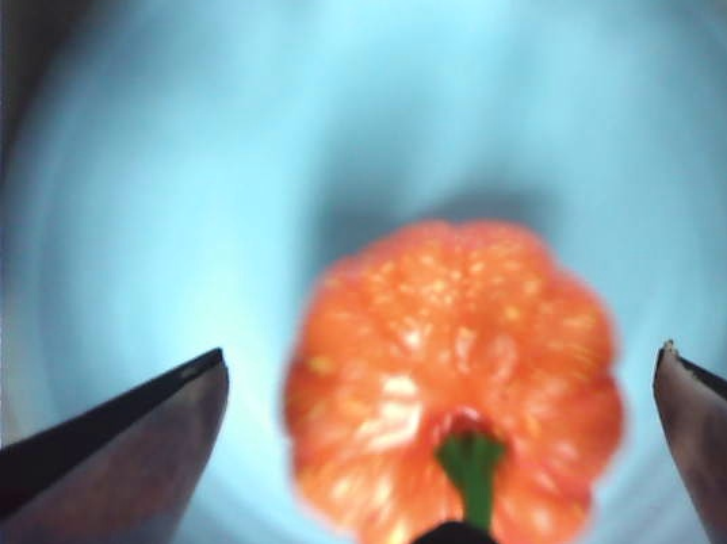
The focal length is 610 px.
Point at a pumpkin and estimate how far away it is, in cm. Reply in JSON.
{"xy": [454, 386], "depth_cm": 12.8}
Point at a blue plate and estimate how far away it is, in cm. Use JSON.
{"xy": [406, 100], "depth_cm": 18.0}
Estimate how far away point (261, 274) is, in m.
0.18
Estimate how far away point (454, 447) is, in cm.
12.8
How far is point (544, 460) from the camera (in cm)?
13.1
